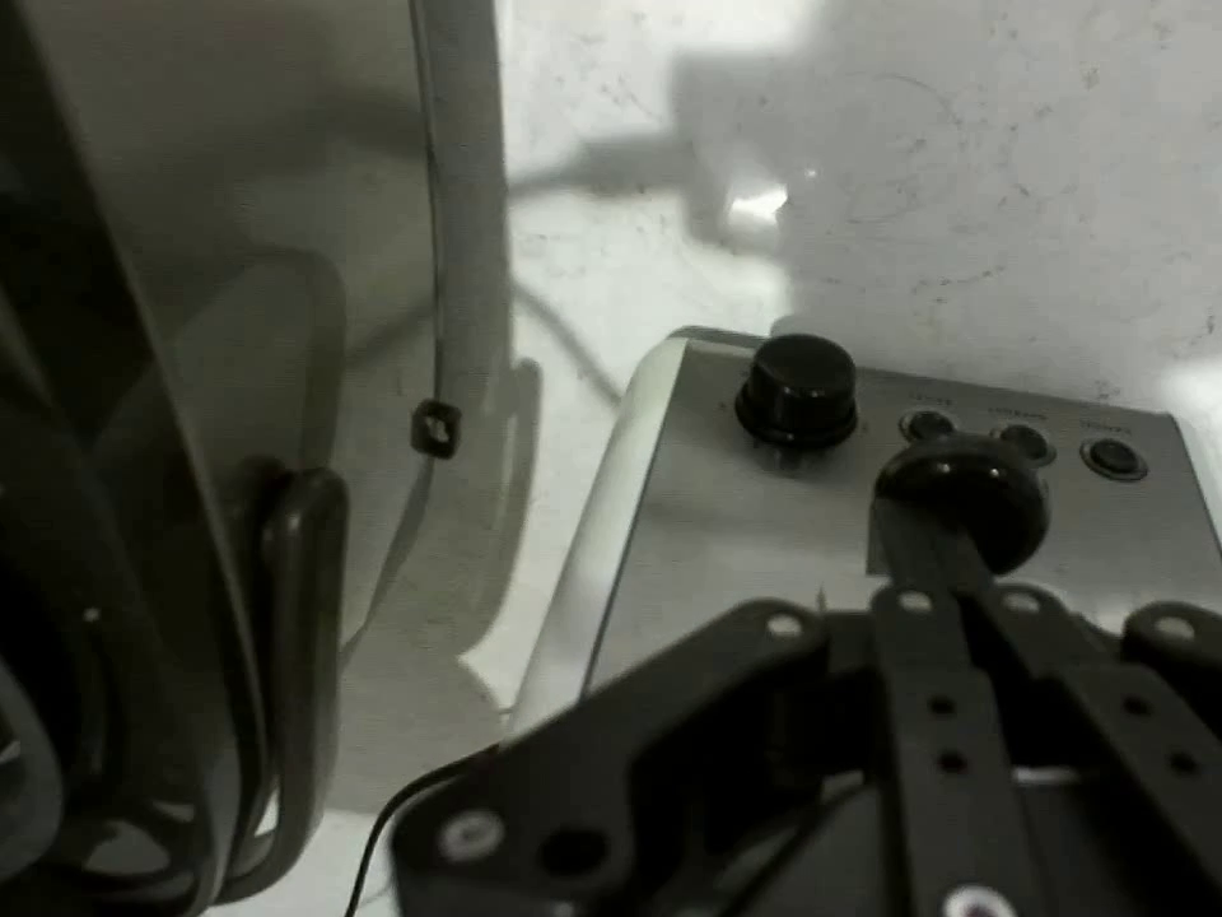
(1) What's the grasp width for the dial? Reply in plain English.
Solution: To fit around the dial, the fingers should spread 28mm.
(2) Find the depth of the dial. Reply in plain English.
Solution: Relative to the camera, the dial sits at a depth of 213mm.
